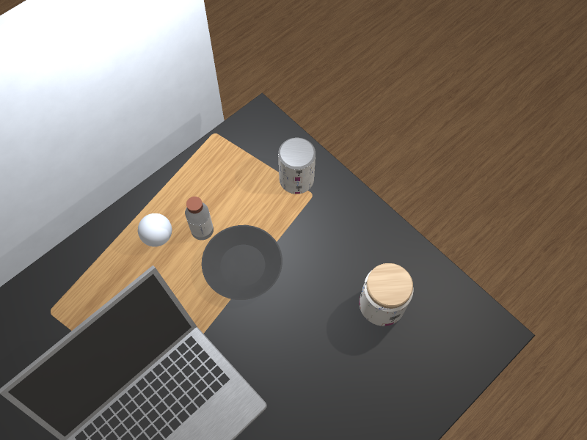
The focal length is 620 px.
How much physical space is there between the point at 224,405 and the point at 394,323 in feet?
1.146

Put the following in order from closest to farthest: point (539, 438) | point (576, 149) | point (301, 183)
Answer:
point (301, 183)
point (539, 438)
point (576, 149)

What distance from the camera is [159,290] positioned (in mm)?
1077

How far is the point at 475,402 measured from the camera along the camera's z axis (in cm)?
189.6

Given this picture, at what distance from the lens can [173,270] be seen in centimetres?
124.1

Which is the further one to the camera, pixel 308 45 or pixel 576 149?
pixel 308 45

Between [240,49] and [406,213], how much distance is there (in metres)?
0.949

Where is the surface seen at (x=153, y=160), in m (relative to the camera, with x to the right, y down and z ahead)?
(-0.375, -0.160, 1.674)

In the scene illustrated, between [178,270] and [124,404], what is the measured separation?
0.888ft

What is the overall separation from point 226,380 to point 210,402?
1.86 inches

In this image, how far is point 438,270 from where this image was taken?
4.072ft

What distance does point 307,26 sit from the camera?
8.350ft

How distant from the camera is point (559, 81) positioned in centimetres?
242.4

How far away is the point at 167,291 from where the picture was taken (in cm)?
109.2

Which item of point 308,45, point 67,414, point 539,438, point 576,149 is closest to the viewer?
point 67,414

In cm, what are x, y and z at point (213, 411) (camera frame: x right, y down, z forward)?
(-14.2, 34.0, 111.1)

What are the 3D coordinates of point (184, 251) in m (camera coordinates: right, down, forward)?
(-0.220, 0.064, 1.258)

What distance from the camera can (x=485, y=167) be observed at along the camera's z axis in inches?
88.81

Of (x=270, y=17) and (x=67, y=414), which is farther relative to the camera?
(x=270, y=17)

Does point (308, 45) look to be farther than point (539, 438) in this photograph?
Yes

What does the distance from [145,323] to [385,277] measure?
0.430m

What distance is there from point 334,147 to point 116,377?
1.390 m

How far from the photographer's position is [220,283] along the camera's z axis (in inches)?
47.90
